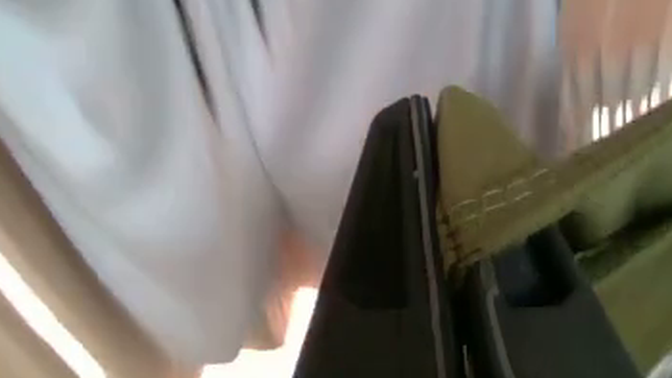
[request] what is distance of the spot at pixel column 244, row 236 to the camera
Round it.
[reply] ~22 inches
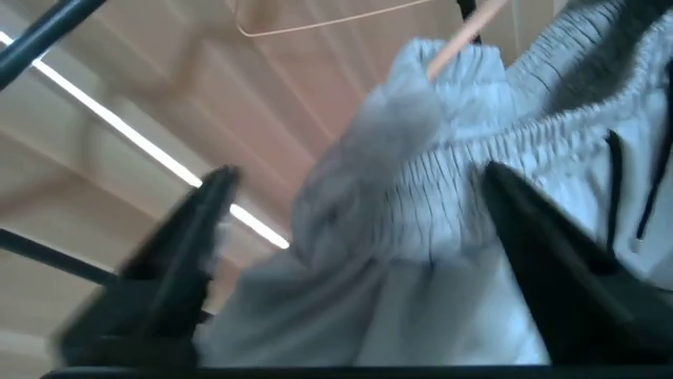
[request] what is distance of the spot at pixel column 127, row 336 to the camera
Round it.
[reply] ~3 inches
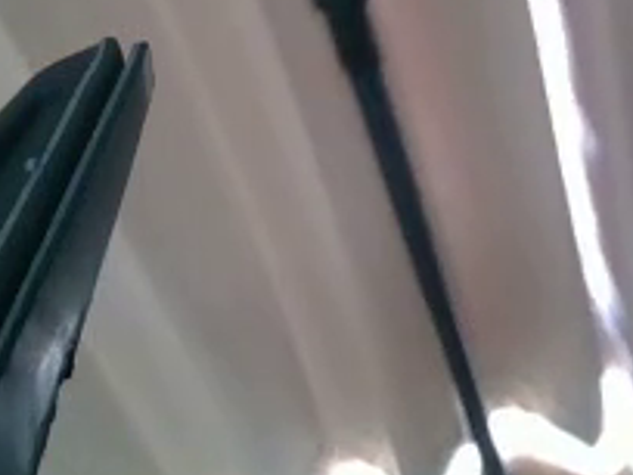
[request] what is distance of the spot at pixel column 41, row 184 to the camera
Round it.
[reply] ~5 inches
